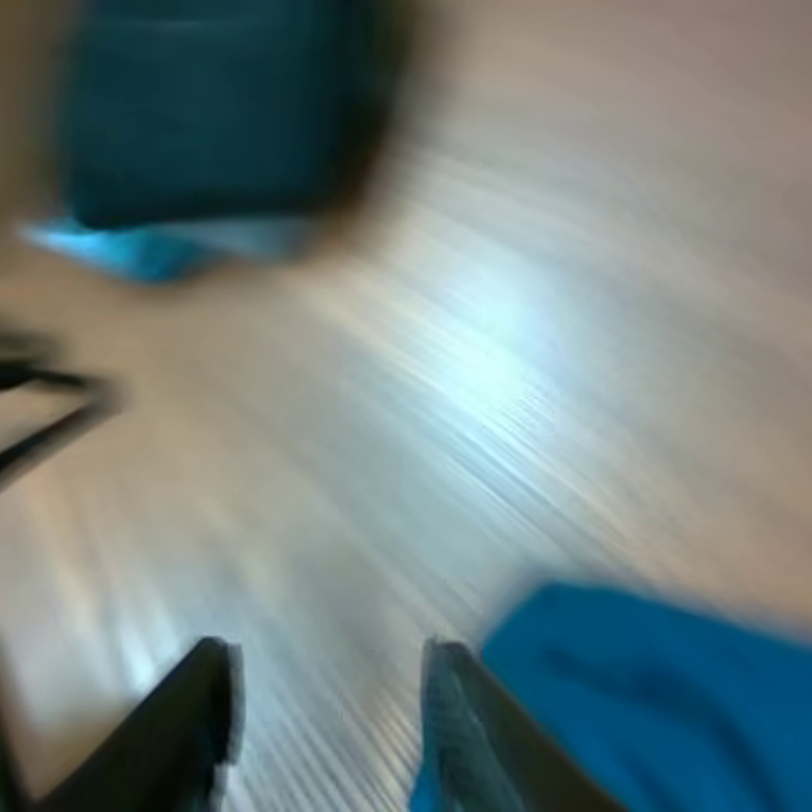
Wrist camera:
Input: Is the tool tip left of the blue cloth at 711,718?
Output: yep
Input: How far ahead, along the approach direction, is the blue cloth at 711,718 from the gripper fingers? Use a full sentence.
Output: The remaining forward travel before the fingers are even with the blue cloth at 711,718 is 5.6 in.
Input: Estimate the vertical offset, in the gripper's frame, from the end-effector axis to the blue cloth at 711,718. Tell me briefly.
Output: It's 6.5 in down in the gripper's frame.
